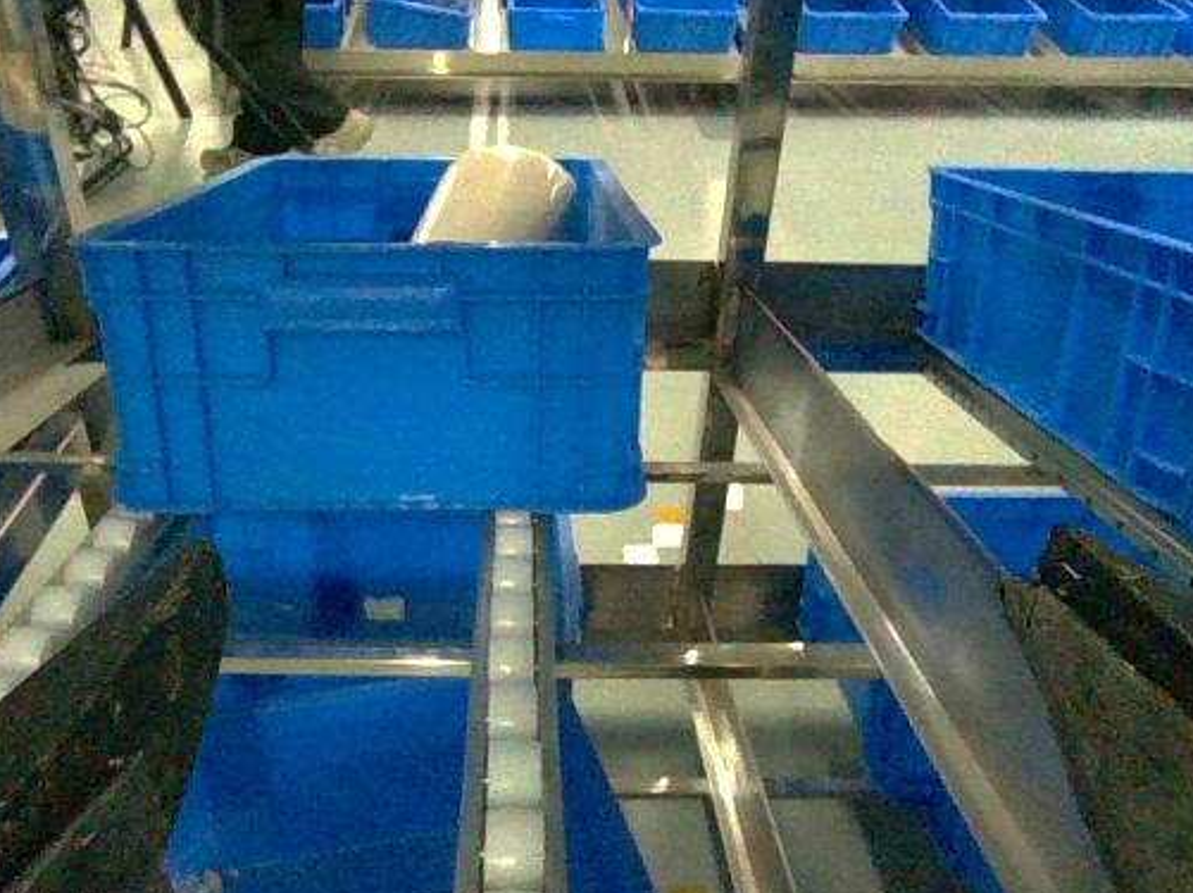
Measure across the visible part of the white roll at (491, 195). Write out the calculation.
Physical size ≈ 12.0 cm
Endpoints: (434, 195), (575, 195)
Size in pixels = 575 - 434 = 141 px
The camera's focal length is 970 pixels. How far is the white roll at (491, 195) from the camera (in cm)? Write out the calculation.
Distance = focal length × physical size / size in pixels = 970 × 12.0 / 141 = 82.6 cm
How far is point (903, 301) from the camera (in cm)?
95.6
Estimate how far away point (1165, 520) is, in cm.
57.8
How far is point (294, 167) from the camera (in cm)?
90.8
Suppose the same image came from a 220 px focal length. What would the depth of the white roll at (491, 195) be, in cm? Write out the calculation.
Distance = focal length × physical size / size in pixels = 220 × 12.0 / 141 = 18.7 cm
